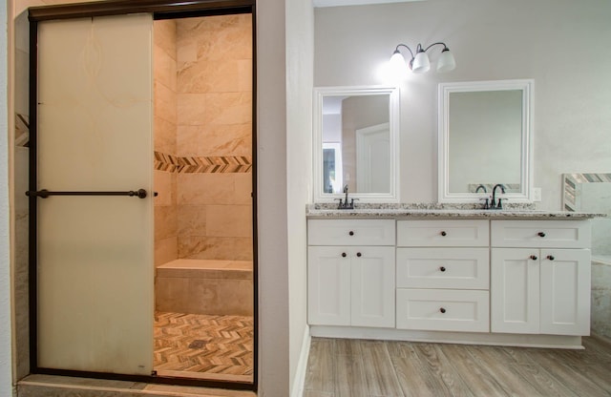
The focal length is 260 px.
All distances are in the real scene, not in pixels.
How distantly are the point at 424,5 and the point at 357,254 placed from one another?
213cm

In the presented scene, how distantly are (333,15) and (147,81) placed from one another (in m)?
1.72

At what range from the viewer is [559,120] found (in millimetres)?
2057

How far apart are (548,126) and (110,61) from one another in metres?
3.03

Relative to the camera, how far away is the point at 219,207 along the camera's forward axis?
8.29 ft

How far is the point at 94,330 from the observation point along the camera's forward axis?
4.16 feet

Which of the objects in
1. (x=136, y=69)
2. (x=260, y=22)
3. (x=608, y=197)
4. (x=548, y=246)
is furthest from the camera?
(x=608, y=197)

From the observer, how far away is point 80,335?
4.16 ft

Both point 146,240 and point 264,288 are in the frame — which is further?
point 146,240

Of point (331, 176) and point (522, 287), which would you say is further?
point (331, 176)

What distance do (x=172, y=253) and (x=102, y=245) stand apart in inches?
47.2

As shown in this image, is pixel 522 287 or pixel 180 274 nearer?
pixel 522 287

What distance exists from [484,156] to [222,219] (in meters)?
2.38

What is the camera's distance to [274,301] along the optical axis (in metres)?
1.05

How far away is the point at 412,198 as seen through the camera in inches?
85.2

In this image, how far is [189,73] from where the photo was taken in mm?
2523

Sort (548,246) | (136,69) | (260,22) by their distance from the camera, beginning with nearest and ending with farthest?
(260,22), (136,69), (548,246)

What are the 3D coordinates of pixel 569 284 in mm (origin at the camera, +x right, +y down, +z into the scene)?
(1645, 538, 1598)

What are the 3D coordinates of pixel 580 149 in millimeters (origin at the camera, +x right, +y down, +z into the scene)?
(2193, -391, 2041)

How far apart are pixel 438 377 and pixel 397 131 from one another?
171 centimetres

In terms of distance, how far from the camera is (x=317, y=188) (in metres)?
2.20

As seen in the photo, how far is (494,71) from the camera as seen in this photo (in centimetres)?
211

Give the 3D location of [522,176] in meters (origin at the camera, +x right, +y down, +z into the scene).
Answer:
(1.75, -0.18, 2.06)
